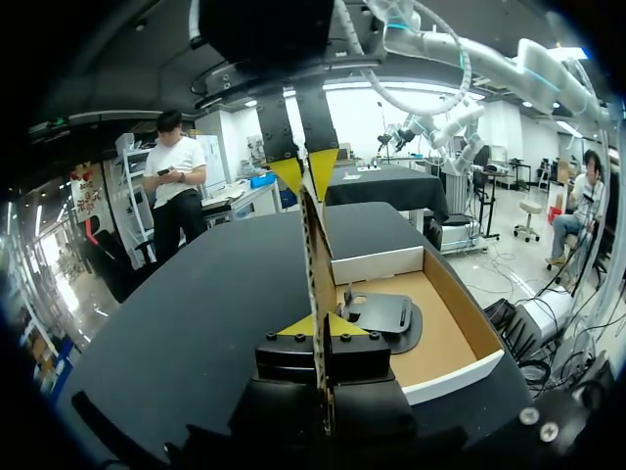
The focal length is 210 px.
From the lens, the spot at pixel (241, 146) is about 4.318 m away.
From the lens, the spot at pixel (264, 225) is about 0.642 m away.
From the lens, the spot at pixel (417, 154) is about 3.491 m away.
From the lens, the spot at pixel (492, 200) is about 1.489 m away.
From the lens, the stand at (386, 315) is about 0.208 m away.
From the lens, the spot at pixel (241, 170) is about 4.336 m away.
